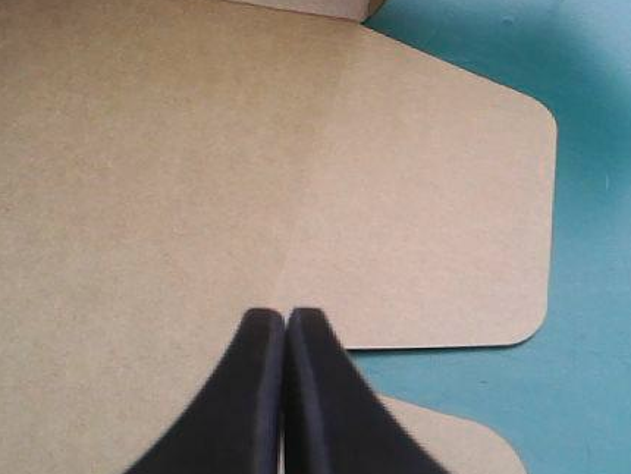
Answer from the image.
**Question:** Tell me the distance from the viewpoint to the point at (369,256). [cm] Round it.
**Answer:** 28 cm.

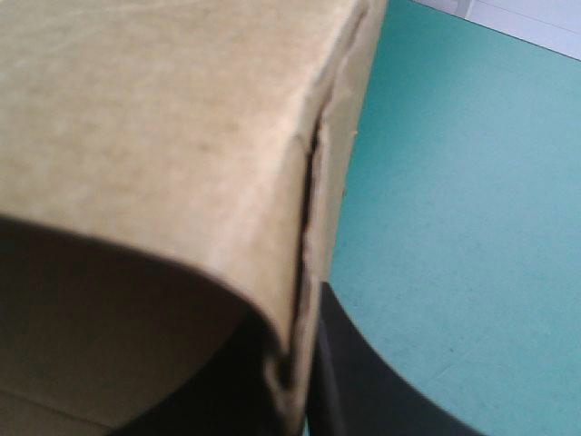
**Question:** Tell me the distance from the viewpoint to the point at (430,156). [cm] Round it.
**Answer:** 32 cm.

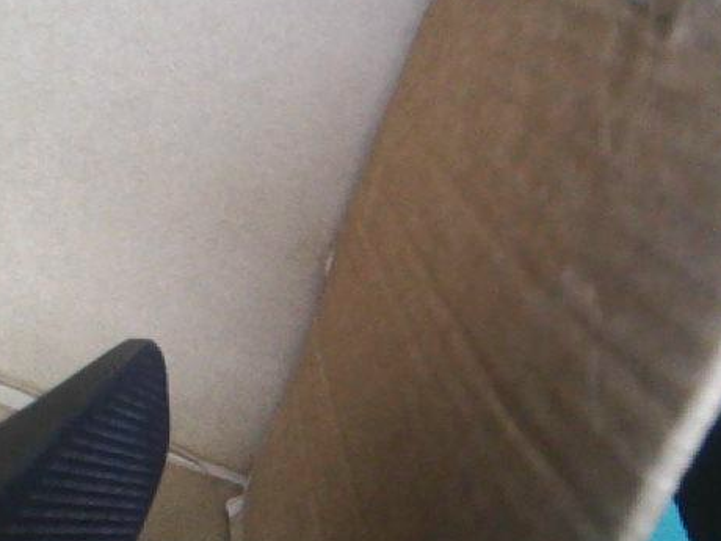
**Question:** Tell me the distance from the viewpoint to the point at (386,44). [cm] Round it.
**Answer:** 16 cm.

